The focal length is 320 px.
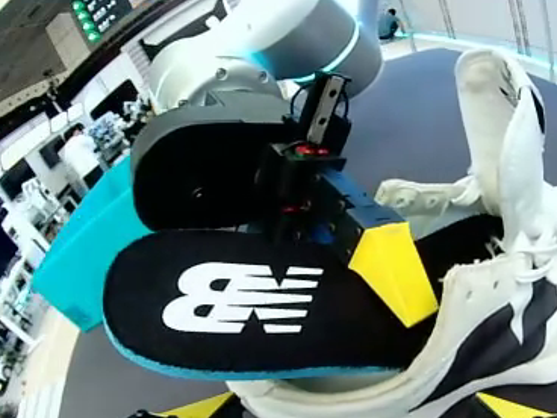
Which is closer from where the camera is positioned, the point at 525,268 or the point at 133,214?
the point at 525,268

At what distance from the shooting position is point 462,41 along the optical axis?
12.185 ft

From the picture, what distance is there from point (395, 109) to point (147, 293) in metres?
0.53

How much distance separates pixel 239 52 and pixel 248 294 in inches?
8.21

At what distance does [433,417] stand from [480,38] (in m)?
4.75

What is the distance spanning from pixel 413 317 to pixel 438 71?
0.69 metres

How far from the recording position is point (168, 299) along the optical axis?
102mm

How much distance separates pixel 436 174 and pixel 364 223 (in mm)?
253

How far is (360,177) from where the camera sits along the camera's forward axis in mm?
388

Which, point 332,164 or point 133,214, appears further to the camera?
point 133,214

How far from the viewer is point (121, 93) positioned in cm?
698.5

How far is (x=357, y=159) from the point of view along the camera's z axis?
1.405 ft

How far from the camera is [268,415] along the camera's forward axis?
0.12 metres

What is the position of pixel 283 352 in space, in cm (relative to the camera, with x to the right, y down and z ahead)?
(0.0, 4.4, 9.3)

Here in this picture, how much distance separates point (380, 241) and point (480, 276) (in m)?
0.04

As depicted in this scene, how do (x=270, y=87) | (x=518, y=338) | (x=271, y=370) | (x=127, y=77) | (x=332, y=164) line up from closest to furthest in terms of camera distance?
1. (x=271, y=370)
2. (x=518, y=338)
3. (x=332, y=164)
4. (x=270, y=87)
5. (x=127, y=77)

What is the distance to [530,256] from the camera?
0.333 ft

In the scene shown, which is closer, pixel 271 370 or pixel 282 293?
pixel 271 370

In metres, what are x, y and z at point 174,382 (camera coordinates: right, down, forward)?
(-0.113, 0.163, 0.276)

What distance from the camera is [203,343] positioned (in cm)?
9.1

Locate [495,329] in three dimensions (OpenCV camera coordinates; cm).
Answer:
(9.0, 4.8, 10.5)

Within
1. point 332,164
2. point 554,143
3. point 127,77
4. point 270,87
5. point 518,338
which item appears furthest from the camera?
point 127,77

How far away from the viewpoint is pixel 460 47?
3578mm
